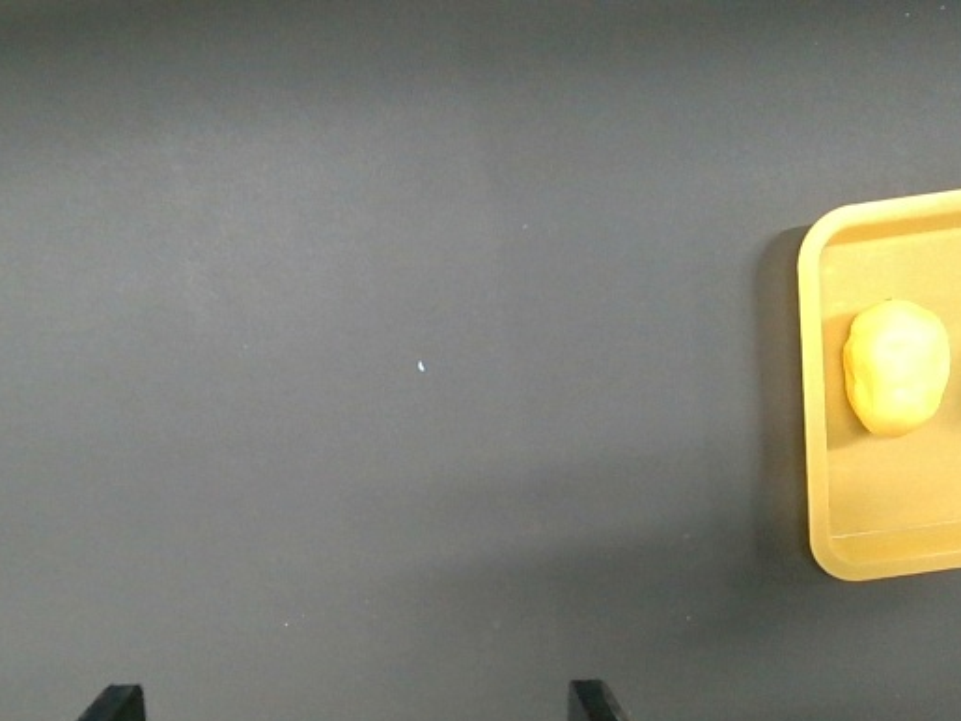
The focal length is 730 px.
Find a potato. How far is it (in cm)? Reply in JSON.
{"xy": [896, 367], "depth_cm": 46.9}
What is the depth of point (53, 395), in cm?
51.9
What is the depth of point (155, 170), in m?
0.49
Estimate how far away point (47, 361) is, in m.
0.52
